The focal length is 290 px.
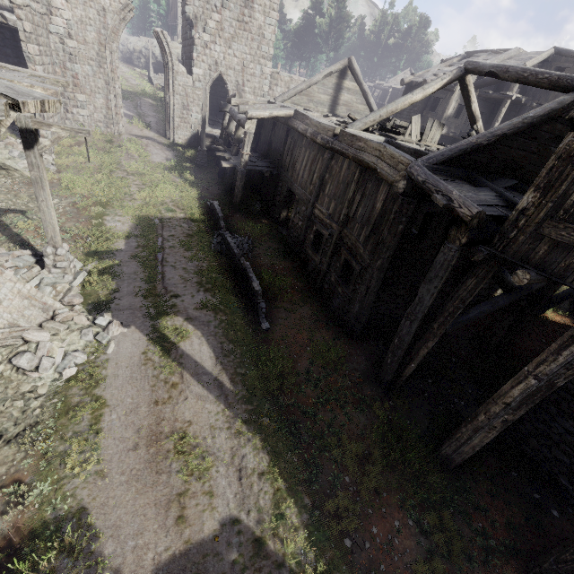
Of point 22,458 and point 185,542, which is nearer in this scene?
point 185,542

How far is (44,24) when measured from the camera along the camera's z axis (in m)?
16.5

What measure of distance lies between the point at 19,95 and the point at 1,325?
249 inches

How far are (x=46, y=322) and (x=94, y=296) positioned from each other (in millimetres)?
1780

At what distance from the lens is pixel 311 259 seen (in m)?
12.8

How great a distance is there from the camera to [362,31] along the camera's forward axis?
7281 cm

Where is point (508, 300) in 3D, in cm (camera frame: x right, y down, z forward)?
(613, 36, 796)

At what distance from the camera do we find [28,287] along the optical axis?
299 inches

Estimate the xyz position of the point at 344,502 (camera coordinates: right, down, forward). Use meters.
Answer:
(1.24, 4.61, 6.14)

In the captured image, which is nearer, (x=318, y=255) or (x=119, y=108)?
(x=318, y=255)

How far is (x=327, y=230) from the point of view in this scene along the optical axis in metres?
11.7

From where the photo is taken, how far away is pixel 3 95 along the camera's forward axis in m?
2.83

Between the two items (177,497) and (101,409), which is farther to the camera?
(101,409)

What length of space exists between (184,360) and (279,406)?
2.90 meters

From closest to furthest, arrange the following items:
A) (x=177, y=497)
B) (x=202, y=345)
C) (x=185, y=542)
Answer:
(x=185, y=542), (x=177, y=497), (x=202, y=345)

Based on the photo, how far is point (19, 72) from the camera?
514 cm

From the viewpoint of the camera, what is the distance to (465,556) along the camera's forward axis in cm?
590

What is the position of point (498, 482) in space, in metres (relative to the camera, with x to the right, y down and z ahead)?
(5.32, 4.91, 7.22)

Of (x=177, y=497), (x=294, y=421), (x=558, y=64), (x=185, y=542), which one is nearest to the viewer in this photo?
(x=185, y=542)

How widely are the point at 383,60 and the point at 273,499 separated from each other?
87256mm

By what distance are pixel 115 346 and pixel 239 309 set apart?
12.9 ft

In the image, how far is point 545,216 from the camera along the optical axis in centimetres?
564

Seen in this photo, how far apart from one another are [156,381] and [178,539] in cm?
333
